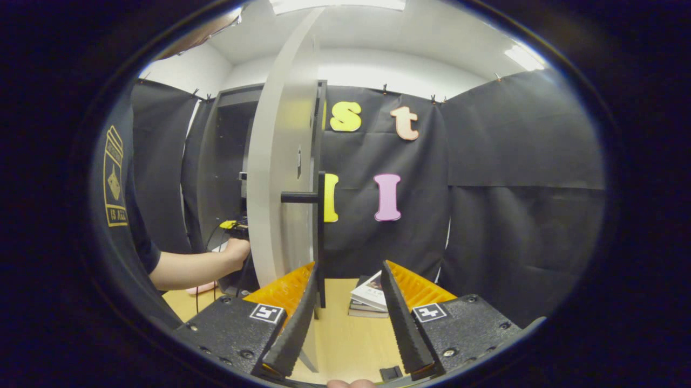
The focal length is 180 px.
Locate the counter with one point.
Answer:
(346, 339)

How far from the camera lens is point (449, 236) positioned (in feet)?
2.92

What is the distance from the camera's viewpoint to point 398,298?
0.08 metres

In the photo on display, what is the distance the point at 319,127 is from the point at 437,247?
96.8 centimetres

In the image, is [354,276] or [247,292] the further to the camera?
[354,276]

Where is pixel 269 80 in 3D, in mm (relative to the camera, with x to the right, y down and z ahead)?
(-65, -112, 101)

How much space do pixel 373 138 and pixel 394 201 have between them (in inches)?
16.18

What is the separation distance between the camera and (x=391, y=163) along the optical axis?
904 millimetres

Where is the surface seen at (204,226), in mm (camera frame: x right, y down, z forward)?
(-448, 101, 398)

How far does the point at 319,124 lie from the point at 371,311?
75.9 centimetres

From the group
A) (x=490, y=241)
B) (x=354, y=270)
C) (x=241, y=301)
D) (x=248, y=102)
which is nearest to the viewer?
(x=241, y=301)

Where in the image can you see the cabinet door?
(281,177)

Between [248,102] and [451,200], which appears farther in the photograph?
[451,200]

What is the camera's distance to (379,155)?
0.90m

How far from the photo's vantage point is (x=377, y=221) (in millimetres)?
886

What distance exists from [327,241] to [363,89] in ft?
3.52

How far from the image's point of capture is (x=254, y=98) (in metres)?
0.43

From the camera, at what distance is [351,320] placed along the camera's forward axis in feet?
1.66

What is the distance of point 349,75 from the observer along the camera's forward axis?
2.964ft
